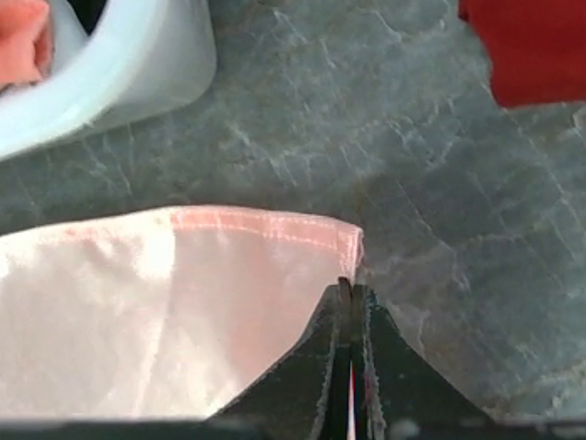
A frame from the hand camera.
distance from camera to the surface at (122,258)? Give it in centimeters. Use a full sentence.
In camera coordinates, the surface at (122,258) has a depth of 25.7 centimeters.
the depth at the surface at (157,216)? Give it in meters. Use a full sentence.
The camera sees the surface at (157,216) at a depth of 0.250 meters.
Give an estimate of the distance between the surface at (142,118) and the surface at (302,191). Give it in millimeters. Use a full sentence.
The distance of the surface at (142,118) from the surface at (302,191) is about 77 millimeters.
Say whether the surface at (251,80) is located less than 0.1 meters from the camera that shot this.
no
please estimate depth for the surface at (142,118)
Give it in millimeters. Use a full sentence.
In this image, the depth of the surface at (142,118) is roughly 273 millimeters.
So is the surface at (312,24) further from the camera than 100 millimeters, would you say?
yes
